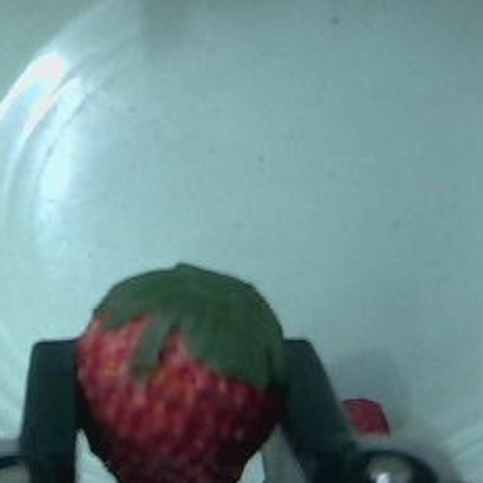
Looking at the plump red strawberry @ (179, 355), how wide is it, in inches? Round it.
1 in

